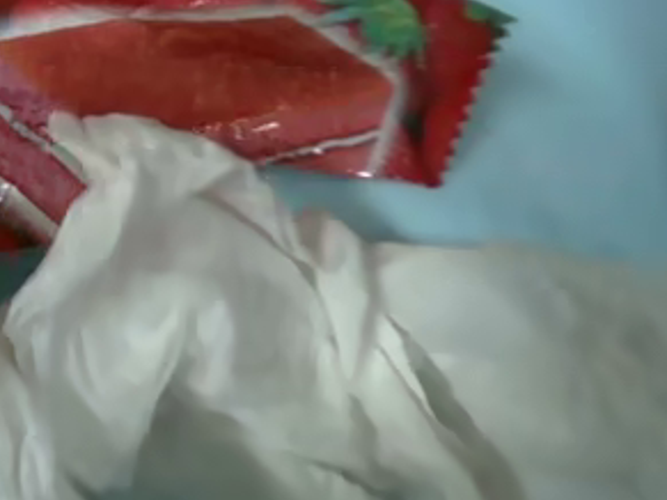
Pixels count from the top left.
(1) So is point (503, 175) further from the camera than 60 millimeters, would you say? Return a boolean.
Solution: True
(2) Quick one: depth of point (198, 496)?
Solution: The depth is 116 millimeters.
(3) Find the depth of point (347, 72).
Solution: About 118 millimeters from the camera.
